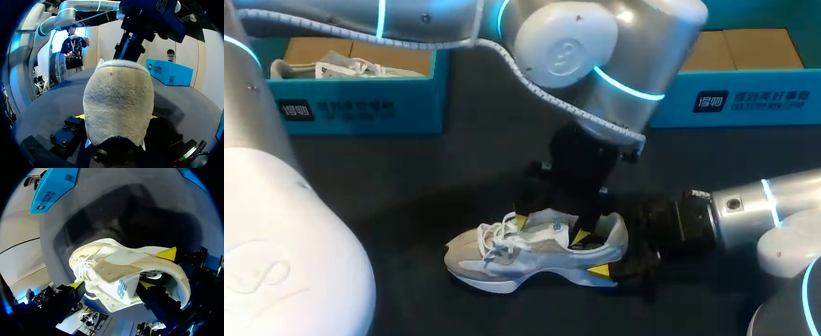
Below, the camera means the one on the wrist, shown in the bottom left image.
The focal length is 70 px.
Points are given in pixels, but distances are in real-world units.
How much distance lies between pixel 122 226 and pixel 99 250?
3.12 inches

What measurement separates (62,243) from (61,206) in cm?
17.8

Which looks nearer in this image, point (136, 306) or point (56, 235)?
point (136, 306)

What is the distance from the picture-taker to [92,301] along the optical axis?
317 mm

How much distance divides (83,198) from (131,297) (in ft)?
0.93

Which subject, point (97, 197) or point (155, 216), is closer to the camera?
point (155, 216)

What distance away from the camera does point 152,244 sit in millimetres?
152

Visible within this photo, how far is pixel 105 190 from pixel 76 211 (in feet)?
0.39

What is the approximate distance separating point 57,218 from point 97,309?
52.8 cm

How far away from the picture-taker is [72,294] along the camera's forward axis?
0.07 meters

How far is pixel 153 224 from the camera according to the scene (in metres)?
0.14

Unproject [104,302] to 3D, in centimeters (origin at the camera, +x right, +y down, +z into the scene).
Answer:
(-1.0, 7.6, 9.7)

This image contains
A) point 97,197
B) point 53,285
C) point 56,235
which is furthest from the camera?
point 53,285

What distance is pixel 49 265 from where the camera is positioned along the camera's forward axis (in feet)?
1.51

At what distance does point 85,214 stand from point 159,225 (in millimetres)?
205

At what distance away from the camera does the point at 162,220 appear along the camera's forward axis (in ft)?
0.41

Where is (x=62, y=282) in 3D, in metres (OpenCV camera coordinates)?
(-0.349, 0.203, 0.412)

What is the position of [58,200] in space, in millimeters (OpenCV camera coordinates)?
(-263, -267, 227)

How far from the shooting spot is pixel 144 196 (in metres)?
0.12

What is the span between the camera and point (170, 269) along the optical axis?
75 mm

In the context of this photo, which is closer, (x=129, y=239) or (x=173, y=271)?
(x=173, y=271)

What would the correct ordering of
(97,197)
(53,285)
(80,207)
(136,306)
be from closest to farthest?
(97,197) < (80,207) < (136,306) < (53,285)

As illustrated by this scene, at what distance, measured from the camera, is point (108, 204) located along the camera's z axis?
0.532ft
